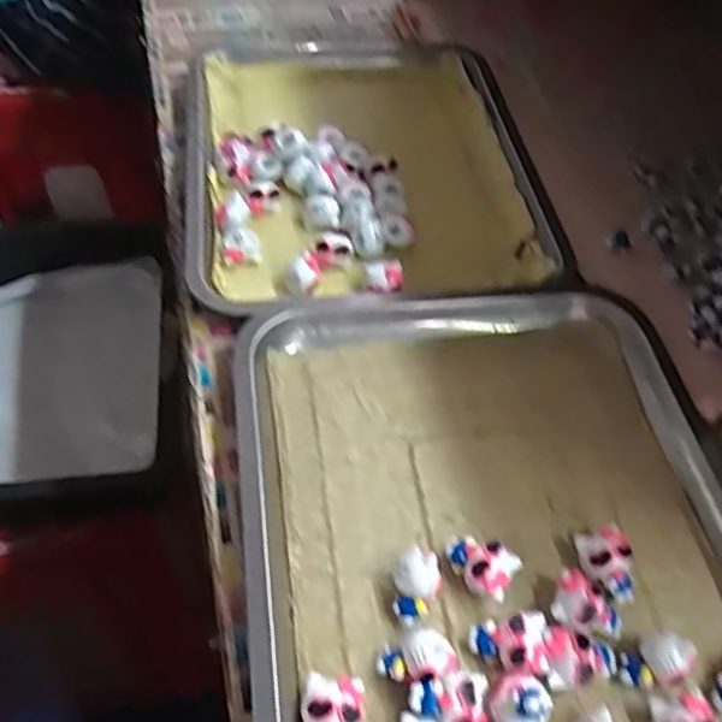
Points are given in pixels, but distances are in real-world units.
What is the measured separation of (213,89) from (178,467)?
321 millimetres

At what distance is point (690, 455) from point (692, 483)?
0.017 meters

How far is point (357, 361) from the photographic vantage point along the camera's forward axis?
1.397 feet

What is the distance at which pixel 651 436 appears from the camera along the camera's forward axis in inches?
16.04

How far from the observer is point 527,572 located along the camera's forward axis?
36.0 centimetres

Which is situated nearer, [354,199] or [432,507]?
[432,507]

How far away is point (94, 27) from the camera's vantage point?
1008 mm

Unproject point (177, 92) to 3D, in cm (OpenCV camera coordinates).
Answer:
(-16.1, -23.6, 61.1)

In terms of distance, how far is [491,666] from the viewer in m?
0.325

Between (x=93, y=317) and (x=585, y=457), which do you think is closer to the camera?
(x=585, y=457)

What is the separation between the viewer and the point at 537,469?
394mm

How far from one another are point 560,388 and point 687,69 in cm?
74.6

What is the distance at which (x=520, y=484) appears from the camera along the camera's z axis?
0.388m

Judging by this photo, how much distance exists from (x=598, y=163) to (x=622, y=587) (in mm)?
341

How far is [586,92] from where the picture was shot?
61.0 cm

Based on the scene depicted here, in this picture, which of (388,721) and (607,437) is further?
(607,437)

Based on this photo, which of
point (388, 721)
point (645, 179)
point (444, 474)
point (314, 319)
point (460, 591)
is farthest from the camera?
point (645, 179)

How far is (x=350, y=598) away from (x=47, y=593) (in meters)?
0.400

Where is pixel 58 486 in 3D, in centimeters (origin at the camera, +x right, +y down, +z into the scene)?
(-23.5, 9.8, 54.0)

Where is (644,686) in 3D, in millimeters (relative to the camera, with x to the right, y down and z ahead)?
(131, 150, 320)

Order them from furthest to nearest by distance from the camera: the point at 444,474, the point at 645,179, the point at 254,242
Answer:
the point at 645,179 > the point at 254,242 > the point at 444,474

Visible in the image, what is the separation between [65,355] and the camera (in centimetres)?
71.7

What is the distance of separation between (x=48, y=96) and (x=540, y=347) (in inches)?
37.87
